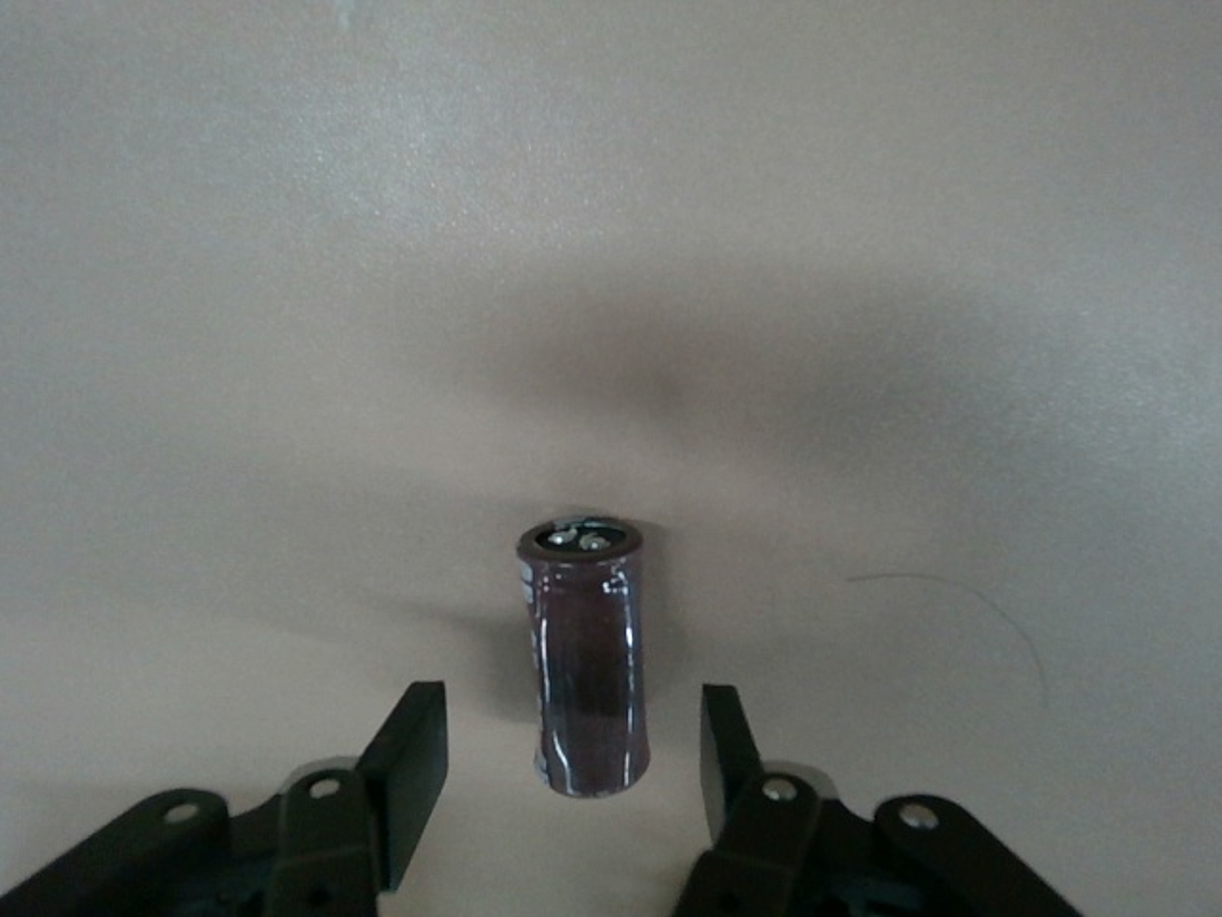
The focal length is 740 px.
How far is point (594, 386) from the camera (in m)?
0.18
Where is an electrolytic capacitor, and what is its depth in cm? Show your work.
Position in the image: (587, 660)
Edges: (579, 516), (587, 797)
Span in the image = √((587 − 579)² + (797 − 516)²) = 281 px
Actual span ≈ 6.5 cm
Depth = focal length × actual span / span in the image = 740 × 6.5 / 281 = 17.1 cm
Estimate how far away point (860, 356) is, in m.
0.17
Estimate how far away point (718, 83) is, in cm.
16.0
